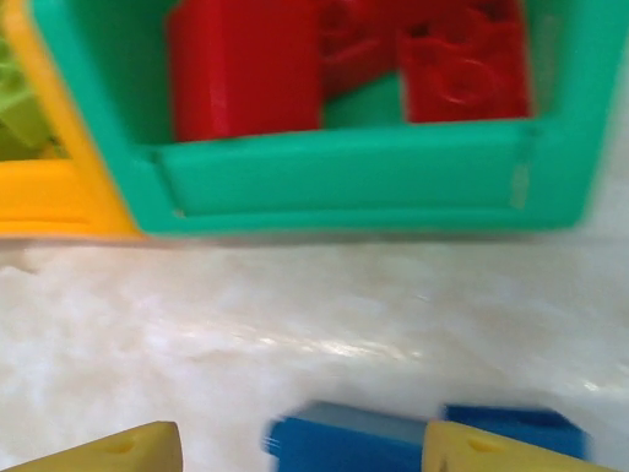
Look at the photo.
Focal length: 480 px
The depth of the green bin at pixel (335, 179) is 12.3 centimetres.
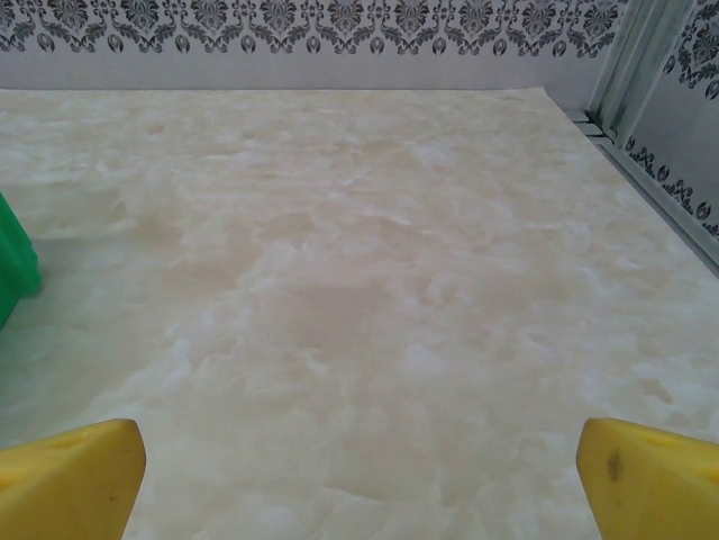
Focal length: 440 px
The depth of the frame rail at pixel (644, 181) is 38.2 centimetres.
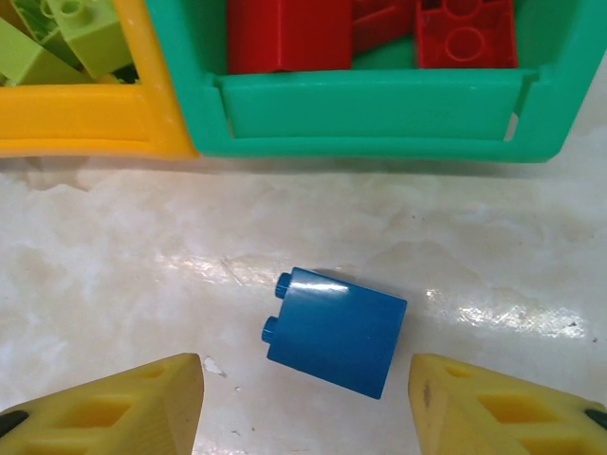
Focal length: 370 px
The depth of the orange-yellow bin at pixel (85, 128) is 14.2 centimetres.
